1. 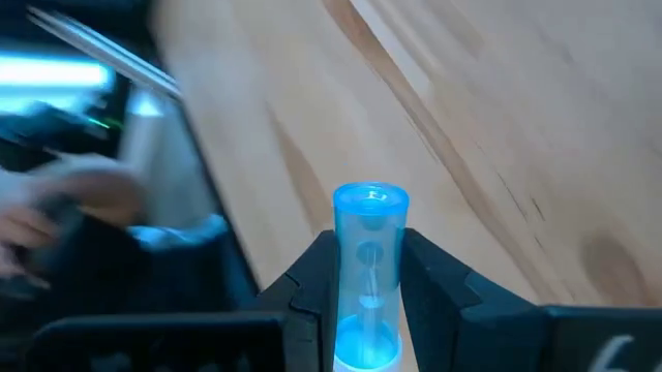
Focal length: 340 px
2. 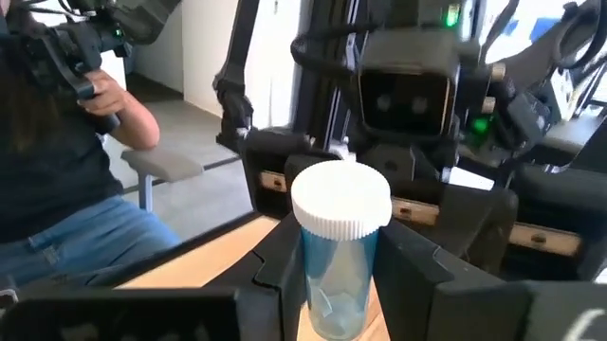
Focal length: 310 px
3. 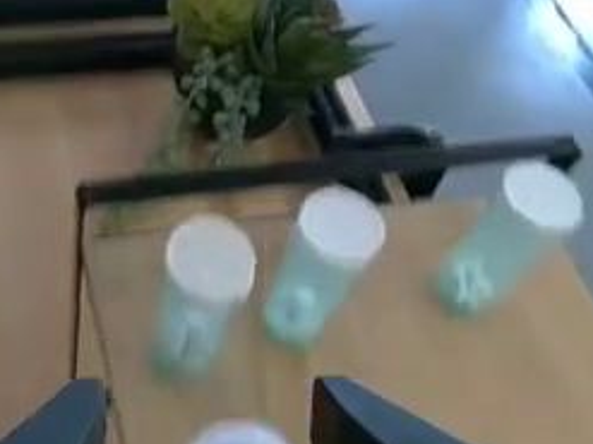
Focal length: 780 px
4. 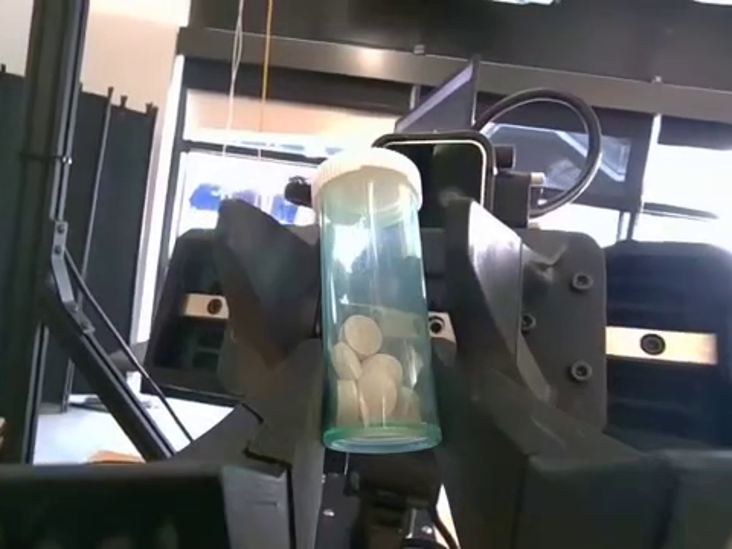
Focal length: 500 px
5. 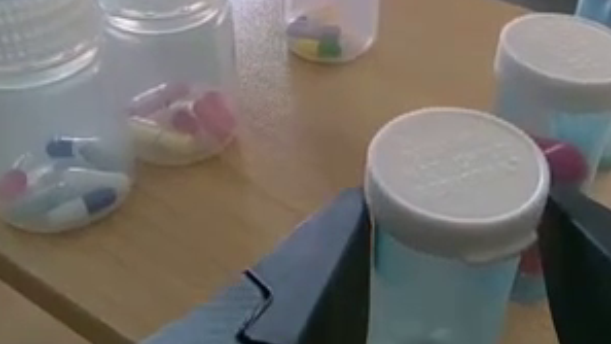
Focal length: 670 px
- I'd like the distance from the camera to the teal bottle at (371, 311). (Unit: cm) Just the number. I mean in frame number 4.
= 9.7
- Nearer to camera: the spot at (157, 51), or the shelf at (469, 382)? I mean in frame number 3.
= shelf at (469, 382)
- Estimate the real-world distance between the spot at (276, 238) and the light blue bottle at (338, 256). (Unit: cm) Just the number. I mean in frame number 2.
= 1.9
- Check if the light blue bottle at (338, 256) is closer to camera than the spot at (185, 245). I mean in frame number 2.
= Yes.
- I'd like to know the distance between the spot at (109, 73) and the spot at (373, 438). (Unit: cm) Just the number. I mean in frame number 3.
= 50.1
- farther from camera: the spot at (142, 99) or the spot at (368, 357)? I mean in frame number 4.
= spot at (142, 99)
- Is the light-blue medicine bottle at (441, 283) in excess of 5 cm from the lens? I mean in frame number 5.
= Yes.
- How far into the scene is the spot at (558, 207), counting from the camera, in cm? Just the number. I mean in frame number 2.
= 13.8
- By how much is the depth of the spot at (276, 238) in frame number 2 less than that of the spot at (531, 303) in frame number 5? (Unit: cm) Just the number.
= 7.1
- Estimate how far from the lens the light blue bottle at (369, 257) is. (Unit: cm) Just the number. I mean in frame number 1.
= 9.3
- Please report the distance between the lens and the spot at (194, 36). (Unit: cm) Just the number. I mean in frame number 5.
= 16.6
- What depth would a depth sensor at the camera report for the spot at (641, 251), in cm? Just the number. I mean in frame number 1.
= 12.1
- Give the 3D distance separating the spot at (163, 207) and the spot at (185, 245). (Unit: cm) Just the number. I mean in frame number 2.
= 140.1
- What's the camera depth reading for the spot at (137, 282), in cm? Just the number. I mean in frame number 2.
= 34.3
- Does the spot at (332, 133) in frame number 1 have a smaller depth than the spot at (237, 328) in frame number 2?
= No.
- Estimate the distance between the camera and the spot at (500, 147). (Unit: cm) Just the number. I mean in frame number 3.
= 32.9
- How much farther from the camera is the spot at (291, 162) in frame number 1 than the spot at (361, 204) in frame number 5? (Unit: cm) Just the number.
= 16.2
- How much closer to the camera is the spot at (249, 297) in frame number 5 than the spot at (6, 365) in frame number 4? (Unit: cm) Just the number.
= 35.3
